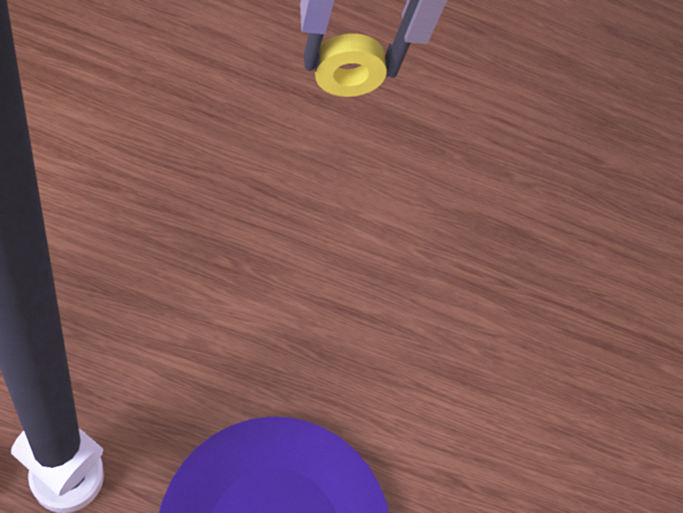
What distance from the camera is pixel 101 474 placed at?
77.3cm

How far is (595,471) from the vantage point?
0.939 meters

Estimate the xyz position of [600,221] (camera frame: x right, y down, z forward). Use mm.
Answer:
(398, -53, 1139)

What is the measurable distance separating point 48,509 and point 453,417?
1.564ft

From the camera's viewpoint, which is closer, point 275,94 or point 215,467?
point 215,467

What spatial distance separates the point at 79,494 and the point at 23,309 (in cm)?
43.2

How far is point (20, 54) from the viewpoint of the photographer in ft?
3.404

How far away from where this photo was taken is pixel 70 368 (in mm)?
848

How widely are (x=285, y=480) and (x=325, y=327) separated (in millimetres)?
199

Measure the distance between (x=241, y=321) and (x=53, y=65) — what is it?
18.17 inches

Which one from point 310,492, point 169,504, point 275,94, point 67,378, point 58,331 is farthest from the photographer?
point 275,94

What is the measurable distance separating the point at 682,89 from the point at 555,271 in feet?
1.682

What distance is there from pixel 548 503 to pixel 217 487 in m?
0.402

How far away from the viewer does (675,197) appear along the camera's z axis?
1.201 meters

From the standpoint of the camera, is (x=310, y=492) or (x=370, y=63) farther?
(x=310, y=492)

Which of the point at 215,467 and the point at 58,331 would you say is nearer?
the point at 58,331

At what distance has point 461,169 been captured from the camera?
112.4 cm

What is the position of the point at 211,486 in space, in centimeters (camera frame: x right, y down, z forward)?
(-14.3, 25.3, 81.5)

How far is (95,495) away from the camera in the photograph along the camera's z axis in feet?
2.563

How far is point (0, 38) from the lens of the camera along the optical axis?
0.247m

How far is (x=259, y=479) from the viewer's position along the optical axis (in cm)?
83.5

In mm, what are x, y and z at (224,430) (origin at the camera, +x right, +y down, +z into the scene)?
(-131, 195, 832)

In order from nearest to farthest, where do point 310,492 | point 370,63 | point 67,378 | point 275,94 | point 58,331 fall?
1. point 58,331
2. point 67,378
3. point 370,63
4. point 310,492
5. point 275,94
